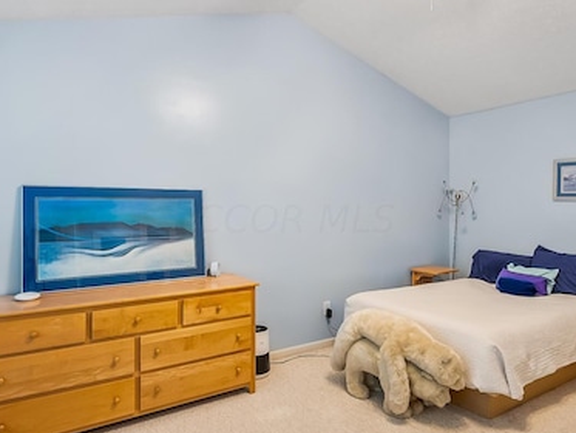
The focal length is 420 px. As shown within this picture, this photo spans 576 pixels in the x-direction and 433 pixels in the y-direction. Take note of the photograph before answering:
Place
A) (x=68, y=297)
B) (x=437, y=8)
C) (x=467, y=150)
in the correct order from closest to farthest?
(x=68, y=297), (x=437, y=8), (x=467, y=150)

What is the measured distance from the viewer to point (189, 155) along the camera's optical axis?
10.7ft

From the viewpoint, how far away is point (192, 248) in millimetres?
3218

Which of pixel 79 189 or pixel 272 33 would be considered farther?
pixel 272 33

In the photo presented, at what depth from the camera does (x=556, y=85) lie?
3800 millimetres

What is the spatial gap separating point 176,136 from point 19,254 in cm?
131

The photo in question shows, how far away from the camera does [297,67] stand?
3.77m

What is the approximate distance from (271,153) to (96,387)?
218 cm

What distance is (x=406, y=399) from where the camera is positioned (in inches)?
100

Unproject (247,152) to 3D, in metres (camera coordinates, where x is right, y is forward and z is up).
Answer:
(-0.33, 3.52, 0.54)

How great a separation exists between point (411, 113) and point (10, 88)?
371 centimetres

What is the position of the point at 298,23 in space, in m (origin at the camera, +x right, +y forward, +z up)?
(0.10, 3.78, 1.75)

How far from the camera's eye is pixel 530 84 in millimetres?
3880

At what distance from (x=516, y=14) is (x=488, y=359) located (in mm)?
2457

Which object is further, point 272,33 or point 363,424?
point 272,33

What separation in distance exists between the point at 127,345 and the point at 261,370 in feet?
3.87

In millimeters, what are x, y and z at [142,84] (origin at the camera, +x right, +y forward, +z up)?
(-1054, 3058, 963)

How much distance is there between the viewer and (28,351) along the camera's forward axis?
7.29 feet

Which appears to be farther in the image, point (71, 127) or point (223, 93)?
point (223, 93)

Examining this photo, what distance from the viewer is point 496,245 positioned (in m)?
4.49

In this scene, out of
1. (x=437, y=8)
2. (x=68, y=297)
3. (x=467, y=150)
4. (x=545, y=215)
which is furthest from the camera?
(x=467, y=150)

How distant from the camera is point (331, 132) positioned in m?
4.01

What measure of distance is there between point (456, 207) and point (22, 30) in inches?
175
